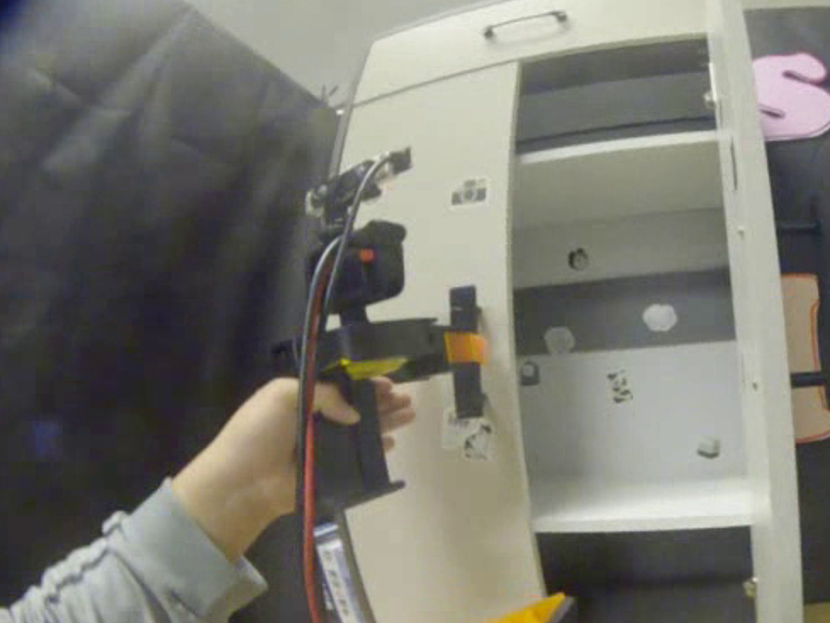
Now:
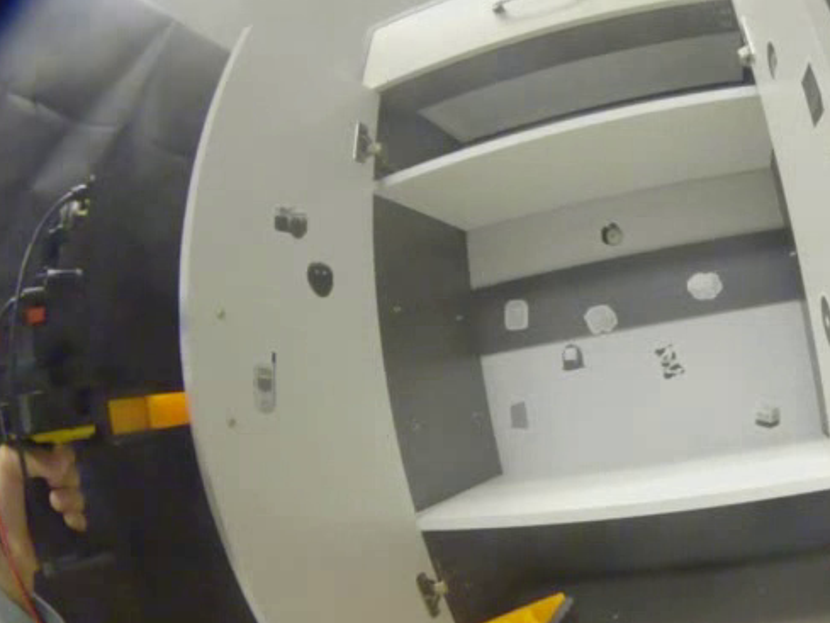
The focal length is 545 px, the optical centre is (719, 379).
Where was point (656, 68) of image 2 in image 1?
[636, 101]
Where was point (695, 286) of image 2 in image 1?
[651, 316]
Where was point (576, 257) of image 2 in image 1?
[542, 278]
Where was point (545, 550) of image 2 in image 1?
hidden
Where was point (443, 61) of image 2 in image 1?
[431, 81]
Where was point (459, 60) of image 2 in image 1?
[446, 81]
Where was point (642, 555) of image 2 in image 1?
[577, 568]
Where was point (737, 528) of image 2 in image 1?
[669, 551]
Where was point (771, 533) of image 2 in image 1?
[693, 561]
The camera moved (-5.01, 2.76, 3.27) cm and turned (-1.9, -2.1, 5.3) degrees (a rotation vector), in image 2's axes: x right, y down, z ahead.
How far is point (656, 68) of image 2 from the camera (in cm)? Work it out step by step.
Match in image 1: (636, 101)
Lens distortion: too large to triangulate
Estimated depth ≈ 65.8 cm
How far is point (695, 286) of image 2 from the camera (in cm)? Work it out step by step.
Match in image 1: (651, 316)
Lens distortion: too large to triangulate
Estimated depth ≈ 80.1 cm
